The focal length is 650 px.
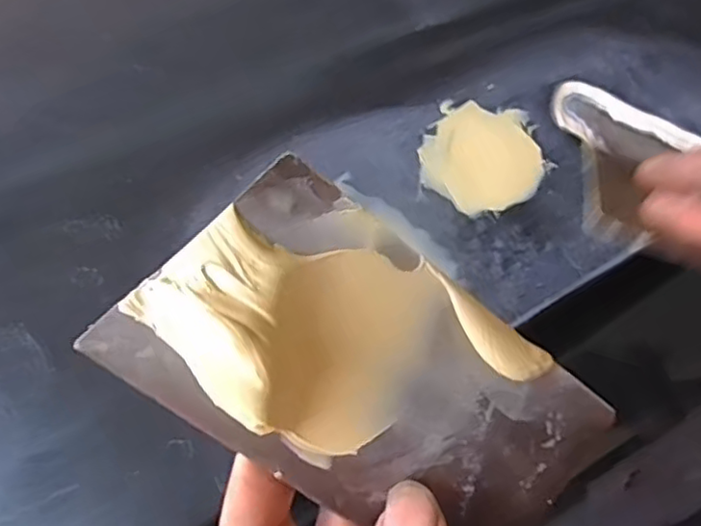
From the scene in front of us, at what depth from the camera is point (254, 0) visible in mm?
475

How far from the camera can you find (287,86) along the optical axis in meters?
0.423

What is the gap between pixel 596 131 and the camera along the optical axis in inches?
15.17

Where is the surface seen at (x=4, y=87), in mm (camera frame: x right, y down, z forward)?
(-235, -119, 452)

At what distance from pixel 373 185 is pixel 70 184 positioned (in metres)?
0.181

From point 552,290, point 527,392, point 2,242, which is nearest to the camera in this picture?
point 527,392

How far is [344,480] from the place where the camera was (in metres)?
0.189

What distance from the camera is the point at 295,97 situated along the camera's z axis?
417mm

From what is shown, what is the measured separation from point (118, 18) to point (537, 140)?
12.47 inches

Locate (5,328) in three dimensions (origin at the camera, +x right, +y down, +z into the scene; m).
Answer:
(-0.177, 0.034, 0.342)

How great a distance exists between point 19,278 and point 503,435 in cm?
28.3

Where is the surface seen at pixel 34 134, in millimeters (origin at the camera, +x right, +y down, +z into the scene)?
(-201, -82, 423)

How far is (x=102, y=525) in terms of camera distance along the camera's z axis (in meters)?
0.284

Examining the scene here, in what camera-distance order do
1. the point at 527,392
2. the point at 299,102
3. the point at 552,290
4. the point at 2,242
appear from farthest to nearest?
1. the point at 299,102
2. the point at 2,242
3. the point at 552,290
4. the point at 527,392

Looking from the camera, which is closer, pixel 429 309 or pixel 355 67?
pixel 429 309

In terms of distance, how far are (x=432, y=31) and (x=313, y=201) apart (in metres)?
0.316

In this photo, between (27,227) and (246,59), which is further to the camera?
(246,59)

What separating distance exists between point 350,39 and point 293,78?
0.051m

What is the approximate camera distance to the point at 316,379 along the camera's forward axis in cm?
17.5

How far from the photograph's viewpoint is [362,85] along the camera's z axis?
417 millimetres

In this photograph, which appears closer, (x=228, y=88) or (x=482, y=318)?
(x=482, y=318)

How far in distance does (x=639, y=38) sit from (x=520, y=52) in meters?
0.086

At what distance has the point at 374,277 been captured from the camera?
17.8cm
